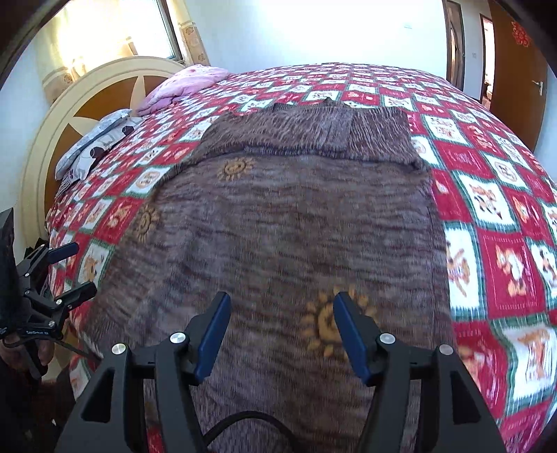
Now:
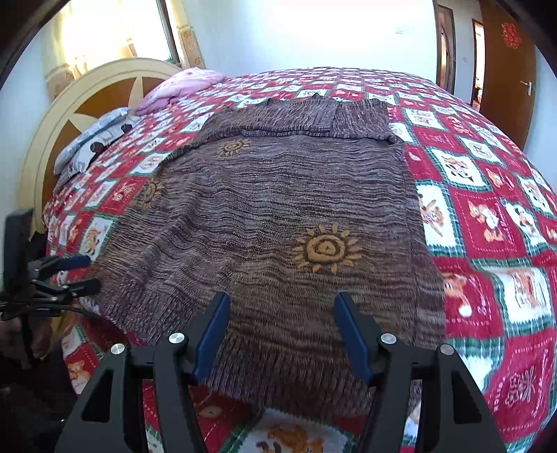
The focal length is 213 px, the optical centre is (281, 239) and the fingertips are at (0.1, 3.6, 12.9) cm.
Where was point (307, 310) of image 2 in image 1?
[315, 402]
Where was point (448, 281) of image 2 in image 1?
[466, 363]
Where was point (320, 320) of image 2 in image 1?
[327, 413]
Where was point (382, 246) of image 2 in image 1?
[403, 319]
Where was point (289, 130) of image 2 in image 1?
[298, 149]
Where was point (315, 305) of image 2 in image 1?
[323, 398]
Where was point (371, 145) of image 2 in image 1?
[395, 173]
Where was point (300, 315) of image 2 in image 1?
[309, 408]
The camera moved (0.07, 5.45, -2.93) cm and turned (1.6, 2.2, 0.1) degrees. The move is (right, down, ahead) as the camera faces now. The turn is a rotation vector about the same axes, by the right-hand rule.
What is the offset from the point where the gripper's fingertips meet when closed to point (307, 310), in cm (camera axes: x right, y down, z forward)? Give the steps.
Same point in image 1: (315, 402)
Lens distortion: too large to triangulate
Depth ≈ 12.5 cm
Right of the camera ≈ 1.6 cm
Down from the camera ≈ 4.3 cm
From the fingertips = (right, down, depth) - fingertips = (1.6, 4.3, 12.5) - (0.1, 3.6, 12.9) = (1.5, 0.7, -0.4) cm
Would the fingertips close on that exact spot? yes
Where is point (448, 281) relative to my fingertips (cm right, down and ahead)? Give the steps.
Same point in image 1: (466, 363)
Lens distortion: too large to triangulate
Depth ≈ 11.1 cm
Right of the camera ≈ 11.5 cm
Down from the camera ≈ 2.9 cm
From the fingertips = (right, down, depth) - fingertips = (11.5, 2.9, 11.1) - (0.1, 3.6, 12.9) = (11.4, -0.7, -1.8) cm
Would the fingertips close on that exact spot? no
